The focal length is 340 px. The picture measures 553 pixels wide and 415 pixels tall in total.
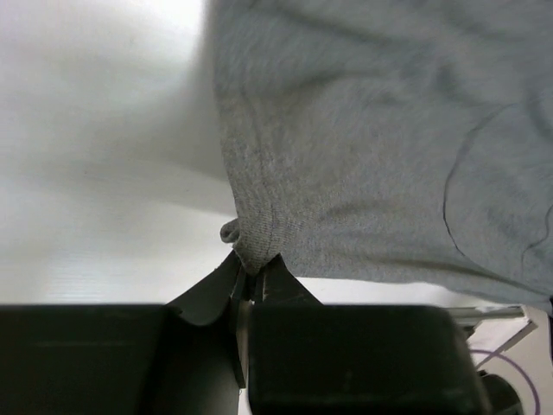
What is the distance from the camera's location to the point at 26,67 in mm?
161

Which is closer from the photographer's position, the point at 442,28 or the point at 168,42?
the point at 168,42

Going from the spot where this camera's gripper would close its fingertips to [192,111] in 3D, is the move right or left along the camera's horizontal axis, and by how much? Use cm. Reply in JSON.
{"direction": "left", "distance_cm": 4.1}

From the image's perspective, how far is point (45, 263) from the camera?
0.23 metres

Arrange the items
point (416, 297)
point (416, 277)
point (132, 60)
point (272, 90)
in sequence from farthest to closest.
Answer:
point (416, 297) > point (416, 277) > point (272, 90) > point (132, 60)

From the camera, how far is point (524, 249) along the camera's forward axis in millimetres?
390

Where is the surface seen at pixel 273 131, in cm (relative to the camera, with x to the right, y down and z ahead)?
(0.2, -5.2, 22.3)

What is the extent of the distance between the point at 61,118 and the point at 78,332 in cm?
18.5

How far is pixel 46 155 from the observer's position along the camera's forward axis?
0.19 metres

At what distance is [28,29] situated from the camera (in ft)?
0.50

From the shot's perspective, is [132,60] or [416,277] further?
[416,277]

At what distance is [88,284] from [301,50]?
224 millimetres

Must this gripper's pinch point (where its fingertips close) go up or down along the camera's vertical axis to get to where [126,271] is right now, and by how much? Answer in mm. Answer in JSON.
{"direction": "down", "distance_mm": 30}

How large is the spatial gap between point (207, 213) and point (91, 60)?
12.2cm

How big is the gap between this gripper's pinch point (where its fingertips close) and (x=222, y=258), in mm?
143

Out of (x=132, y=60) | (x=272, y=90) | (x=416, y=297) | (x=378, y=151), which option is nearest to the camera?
(x=132, y=60)

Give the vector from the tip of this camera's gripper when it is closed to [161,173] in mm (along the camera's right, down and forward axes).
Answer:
(-65, -41, 69)

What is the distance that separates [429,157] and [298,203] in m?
0.13

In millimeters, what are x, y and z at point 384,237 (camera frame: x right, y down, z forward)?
(105, 24, 311)

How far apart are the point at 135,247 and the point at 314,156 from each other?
0.15 metres

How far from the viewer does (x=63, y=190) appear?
0.20 metres

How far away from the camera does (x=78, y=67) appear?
0.17 metres

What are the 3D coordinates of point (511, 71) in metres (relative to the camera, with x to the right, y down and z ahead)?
(0.192, -0.111, 0.267)

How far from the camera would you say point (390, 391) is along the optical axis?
0.03 m

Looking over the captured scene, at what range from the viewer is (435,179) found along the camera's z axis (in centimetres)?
31.1

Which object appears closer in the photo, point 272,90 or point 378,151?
point 272,90

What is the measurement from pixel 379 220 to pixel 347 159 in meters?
0.07
